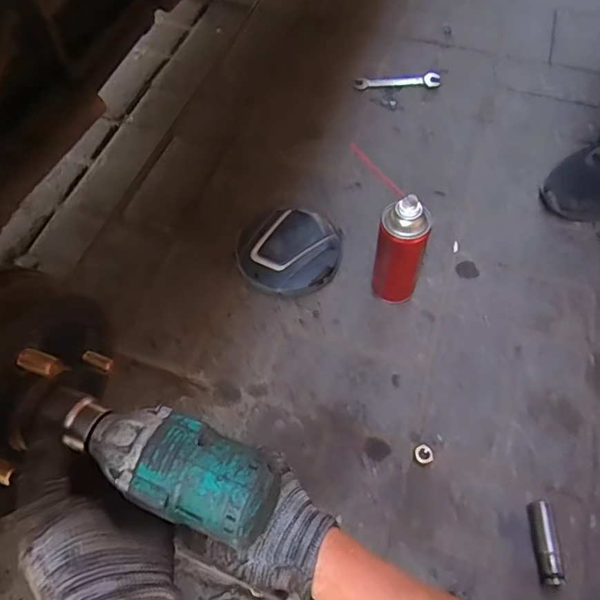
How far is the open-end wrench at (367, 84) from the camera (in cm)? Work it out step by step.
Opposite edges: (354, 82), (441, 80)
Actual size across the view ≈ 16.1 cm
Apparent size = sqrt((441 - 354)^2 + (82 - 80)^2) = 87 px
Focal length ≈ 510 px
Depth = focal length * actual size / apparent size = 510 * 16.1 / 87 = 94.4 cm
